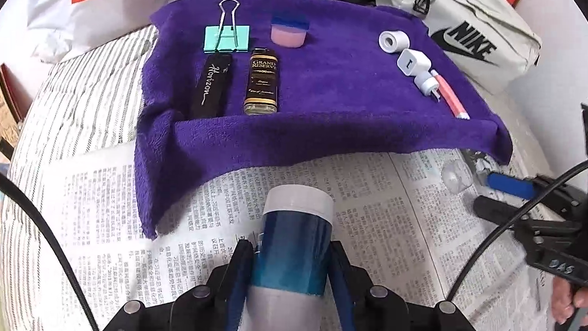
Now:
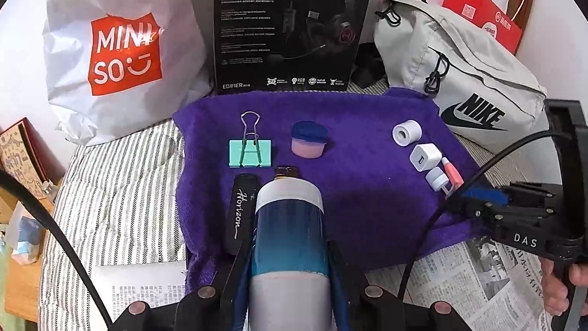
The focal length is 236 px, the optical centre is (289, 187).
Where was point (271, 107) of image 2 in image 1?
[252, 6]
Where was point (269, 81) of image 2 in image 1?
out of view
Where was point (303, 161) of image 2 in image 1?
[282, 49]
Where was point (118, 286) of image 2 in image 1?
[71, 175]
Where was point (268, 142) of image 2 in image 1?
[246, 28]
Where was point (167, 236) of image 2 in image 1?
[130, 118]
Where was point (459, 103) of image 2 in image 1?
[449, 28]
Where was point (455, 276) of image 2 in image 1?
[452, 180]
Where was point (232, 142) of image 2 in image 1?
[208, 28]
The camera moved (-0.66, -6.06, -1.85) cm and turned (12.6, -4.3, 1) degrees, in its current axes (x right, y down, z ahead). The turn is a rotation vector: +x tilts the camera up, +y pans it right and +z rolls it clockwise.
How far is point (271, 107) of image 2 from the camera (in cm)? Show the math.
In image 1: (252, 6)
Lens distortion: too large to triangulate
Estimated depth ≈ 26.8 cm
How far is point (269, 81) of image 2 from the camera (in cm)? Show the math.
In image 1: out of view, so can't triangulate
Estimated depth ≈ 32.0 cm
